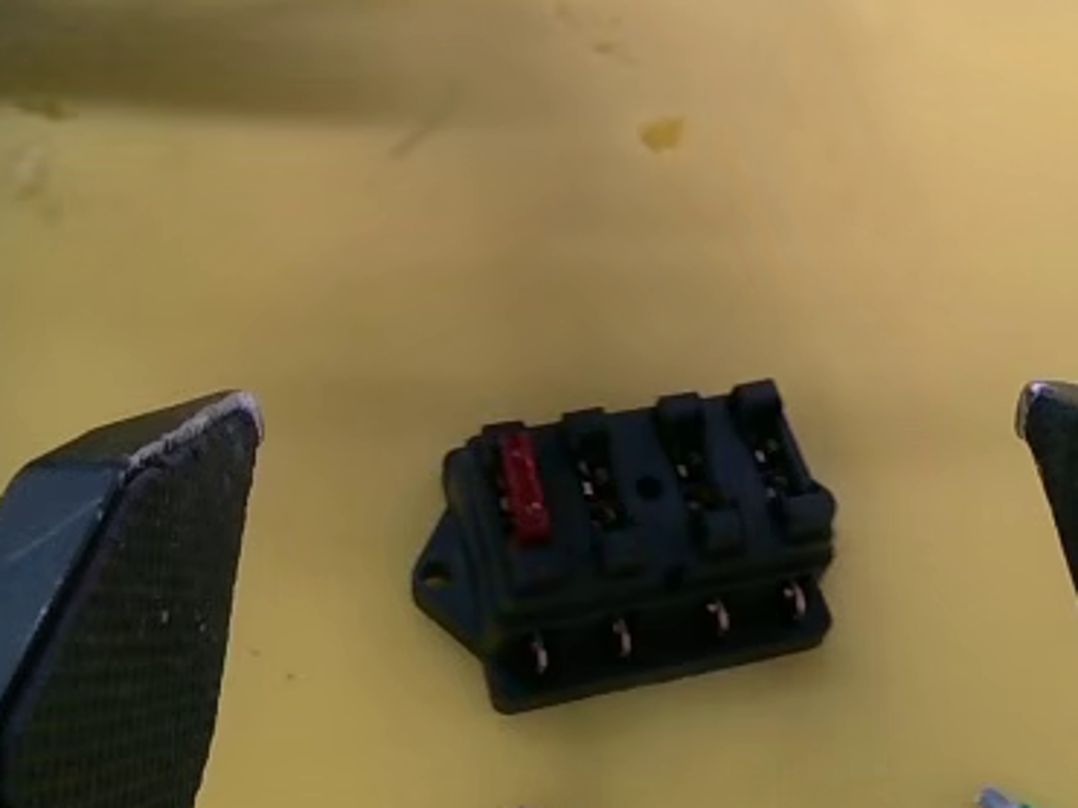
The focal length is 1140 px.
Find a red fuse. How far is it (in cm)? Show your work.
Location: (527, 507)
Opposite edges: (510, 433), (534, 540)
Apparent span = sqrt((534 - 510)^2 + (540 - 433)^2) = 110 px
True span ≈ 1.9 cm
Distance = focal length * true span / apparent span = 1140 * 1.9 / 110 = 19.7 cm
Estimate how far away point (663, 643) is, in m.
0.20
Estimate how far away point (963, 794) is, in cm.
19.3
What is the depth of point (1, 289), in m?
0.24
